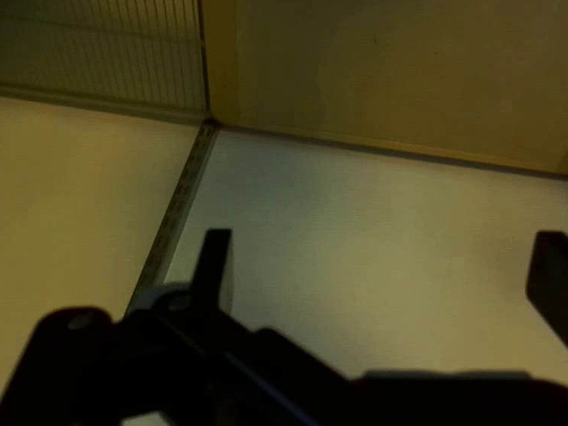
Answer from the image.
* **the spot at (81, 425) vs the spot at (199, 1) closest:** the spot at (81, 425)
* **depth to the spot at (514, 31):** 70.2 centimeters
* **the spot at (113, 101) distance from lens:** 92.5 centimeters
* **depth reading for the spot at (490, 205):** 84.9 centimeters
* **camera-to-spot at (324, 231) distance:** 80.3 centimeters
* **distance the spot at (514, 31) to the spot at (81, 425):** 74.3 centimeters
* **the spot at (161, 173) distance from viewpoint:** 85.4 centimeters
